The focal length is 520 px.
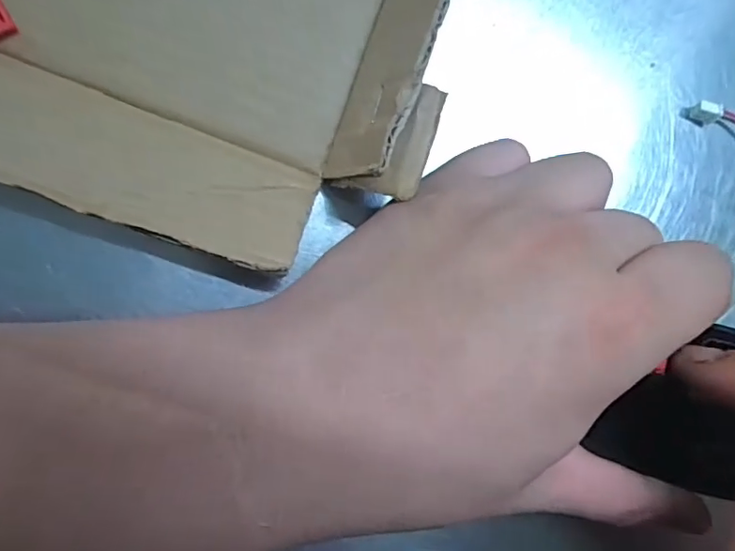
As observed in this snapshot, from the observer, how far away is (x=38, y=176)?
0.457 ft

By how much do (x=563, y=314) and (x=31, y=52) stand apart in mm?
158

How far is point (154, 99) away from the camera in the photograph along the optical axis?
153 millimetres

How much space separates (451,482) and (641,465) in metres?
0.069

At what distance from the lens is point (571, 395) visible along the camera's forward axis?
0.381ft

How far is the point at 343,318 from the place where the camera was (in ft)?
0.391

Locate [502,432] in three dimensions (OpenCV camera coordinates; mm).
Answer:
(29, 34, 113)

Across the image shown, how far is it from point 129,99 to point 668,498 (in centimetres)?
19.1

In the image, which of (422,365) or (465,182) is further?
(465,182)

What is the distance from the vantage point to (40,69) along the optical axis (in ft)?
0.483

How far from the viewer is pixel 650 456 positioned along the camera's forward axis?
0.486 feet

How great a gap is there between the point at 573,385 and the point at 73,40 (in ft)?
0.526

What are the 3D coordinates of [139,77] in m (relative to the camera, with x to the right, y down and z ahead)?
(-0.067, -0.058, 0.152)

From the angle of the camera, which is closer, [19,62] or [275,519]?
[275,519]

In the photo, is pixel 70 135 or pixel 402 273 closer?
pixel 402 273

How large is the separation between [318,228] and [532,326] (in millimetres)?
74

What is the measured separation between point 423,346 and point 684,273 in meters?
0.074

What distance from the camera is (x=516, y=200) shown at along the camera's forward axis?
0.139 metres

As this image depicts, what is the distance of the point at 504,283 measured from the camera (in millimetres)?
117

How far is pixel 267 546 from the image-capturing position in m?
0.111

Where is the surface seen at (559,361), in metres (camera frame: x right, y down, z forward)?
(0.042, 0.019, 0.114)
